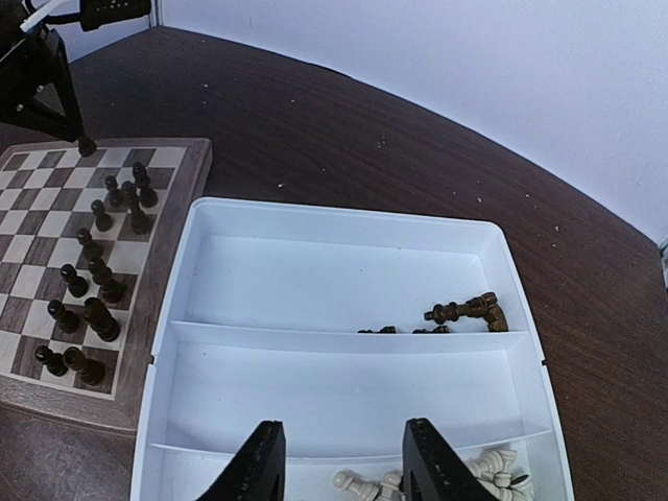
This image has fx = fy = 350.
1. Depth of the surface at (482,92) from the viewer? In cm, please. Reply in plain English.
The distance from the camera to the surface at (482,92) is 47.8 centimeters.
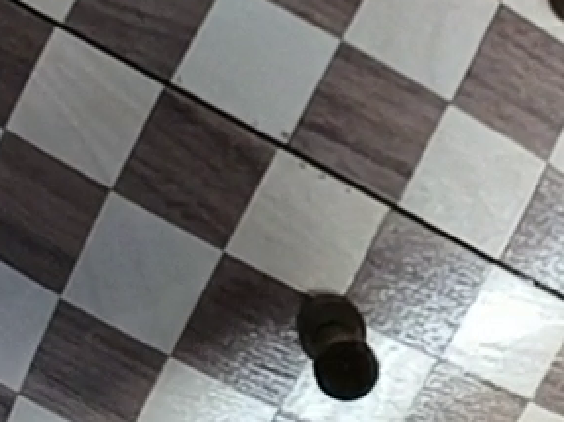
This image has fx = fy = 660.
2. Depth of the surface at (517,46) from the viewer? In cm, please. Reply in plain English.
The distance from the camera to the surface at (517,46) is 15.6 centimeters.
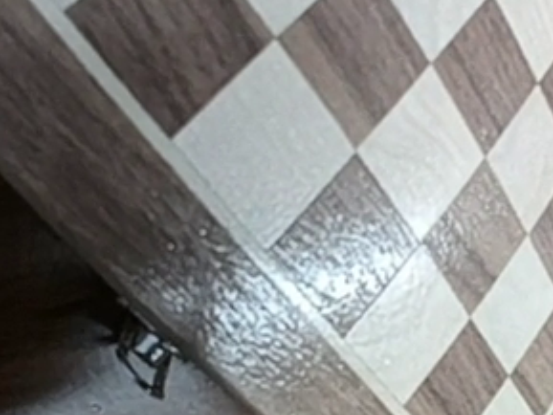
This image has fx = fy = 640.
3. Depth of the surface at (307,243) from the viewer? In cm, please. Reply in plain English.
The distance from the camera to the surface at (307,243) is 13.6 centimeters.
